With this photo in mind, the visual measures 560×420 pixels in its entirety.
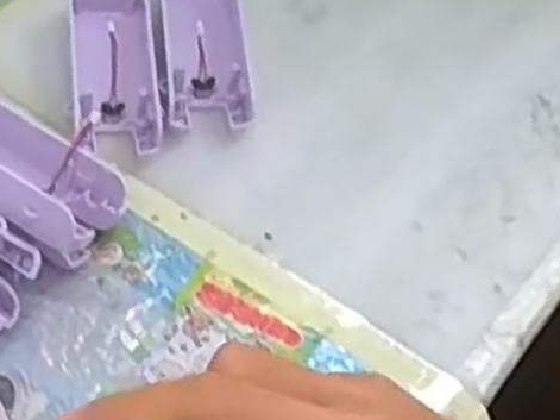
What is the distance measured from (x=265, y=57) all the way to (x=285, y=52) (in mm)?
11

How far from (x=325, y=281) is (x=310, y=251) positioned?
0.054 ft

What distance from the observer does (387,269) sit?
48.5cm

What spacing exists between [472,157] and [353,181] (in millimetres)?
67

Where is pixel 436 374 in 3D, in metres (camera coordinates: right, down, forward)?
(0.070, 0.076, 0.457)

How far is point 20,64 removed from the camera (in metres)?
0.506

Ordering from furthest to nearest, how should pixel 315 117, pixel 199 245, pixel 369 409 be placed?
pixel 315 117, pixel 199 245, pixel 369 409

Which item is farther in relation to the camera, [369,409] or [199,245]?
[199,245]

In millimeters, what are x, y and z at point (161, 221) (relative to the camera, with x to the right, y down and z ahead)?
(-59, 6, 468)

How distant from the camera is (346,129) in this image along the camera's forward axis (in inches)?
20.77

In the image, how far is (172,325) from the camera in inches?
17.35

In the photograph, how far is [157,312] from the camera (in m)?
0.442

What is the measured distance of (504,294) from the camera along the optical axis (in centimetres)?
49.4

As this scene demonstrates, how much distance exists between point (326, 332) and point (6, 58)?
22.5cm

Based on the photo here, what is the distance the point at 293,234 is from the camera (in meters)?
0.482

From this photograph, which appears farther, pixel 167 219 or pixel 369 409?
pixel 167 219

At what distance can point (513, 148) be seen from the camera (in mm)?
541

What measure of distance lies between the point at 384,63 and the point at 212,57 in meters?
0.097

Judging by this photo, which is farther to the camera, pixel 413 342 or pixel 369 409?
pixel 413 342

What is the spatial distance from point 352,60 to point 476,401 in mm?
201

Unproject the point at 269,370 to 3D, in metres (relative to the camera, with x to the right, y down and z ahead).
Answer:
(-0.004, 0.047, 0.281)

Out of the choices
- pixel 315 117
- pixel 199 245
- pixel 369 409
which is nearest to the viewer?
pixel 369 409

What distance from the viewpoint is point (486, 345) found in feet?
1.556
